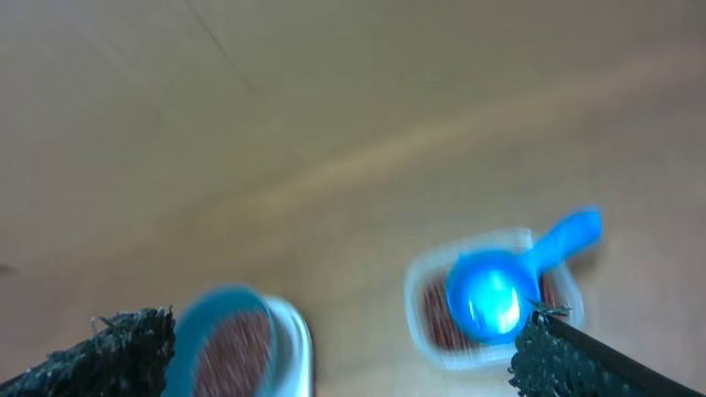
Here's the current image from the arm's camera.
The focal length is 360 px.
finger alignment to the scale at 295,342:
Left by 7.1 cm, down by 27.9 cm.
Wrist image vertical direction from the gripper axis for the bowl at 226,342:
Down.
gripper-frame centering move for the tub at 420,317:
Right by 7.5 cm, down by 20.9 cm.
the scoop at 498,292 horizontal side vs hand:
Right.
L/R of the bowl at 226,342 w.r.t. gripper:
Left.
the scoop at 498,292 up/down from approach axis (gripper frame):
Down by 18.6 cm.
